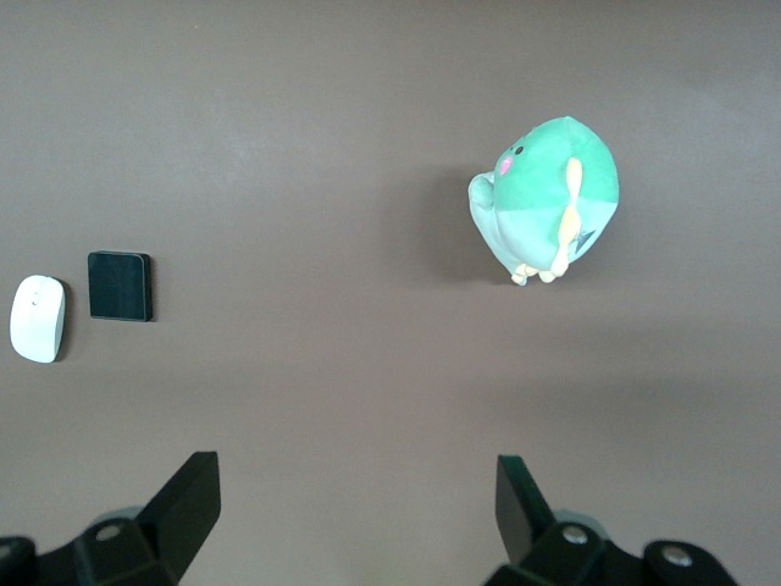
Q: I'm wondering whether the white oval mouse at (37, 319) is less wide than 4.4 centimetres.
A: no
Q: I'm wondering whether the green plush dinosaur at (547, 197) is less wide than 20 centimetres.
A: yes
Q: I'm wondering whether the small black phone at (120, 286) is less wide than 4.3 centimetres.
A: no
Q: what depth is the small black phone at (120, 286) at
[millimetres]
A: Somewhere near 582 millimetres.
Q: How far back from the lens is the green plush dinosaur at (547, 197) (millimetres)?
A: Roughly 379 millimetres from the viewpoint.
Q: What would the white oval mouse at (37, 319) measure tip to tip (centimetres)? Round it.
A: 11 centimetres end to end.
